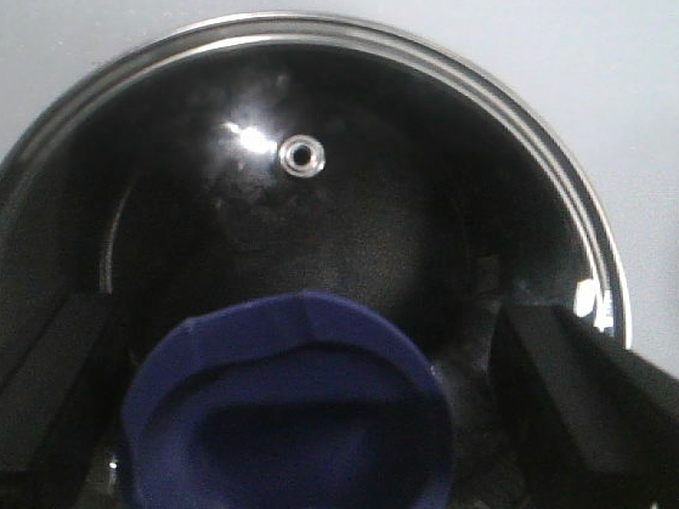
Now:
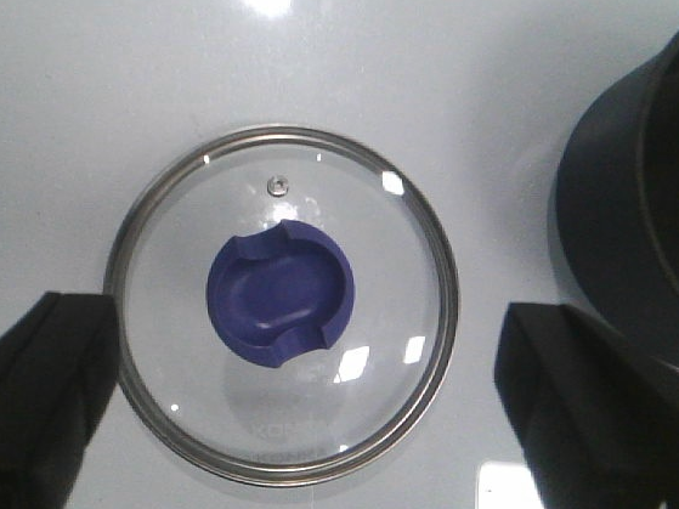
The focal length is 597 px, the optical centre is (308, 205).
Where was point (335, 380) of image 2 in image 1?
out of view
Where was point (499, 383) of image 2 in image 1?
on the gripper
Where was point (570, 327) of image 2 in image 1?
on the gripper
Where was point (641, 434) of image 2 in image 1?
on the gripper
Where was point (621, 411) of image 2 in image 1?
on the gripper
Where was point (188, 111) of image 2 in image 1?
out of view
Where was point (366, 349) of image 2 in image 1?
out of view
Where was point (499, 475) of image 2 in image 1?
out of view
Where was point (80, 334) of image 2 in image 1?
on the gripper
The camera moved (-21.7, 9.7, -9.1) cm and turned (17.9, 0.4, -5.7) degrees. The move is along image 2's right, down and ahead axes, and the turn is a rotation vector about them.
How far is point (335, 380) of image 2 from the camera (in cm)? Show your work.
In image 1: out of view, so can't triangulate
Depth ≈ 29.5 cm
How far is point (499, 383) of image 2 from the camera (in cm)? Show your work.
In image 1: it moves with the camera, so can't triangulate
Depth ≈ 11.2 cm
